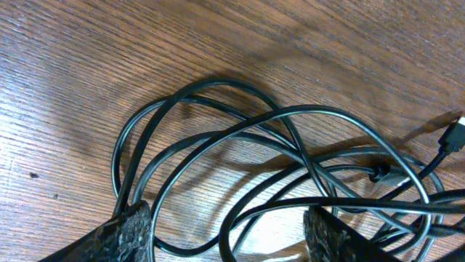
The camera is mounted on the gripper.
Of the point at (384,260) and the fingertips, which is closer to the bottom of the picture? the point at (384,260)
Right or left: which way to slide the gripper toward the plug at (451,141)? right
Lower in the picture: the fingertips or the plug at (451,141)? the fingertips
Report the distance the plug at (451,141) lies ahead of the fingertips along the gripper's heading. 0.052 m
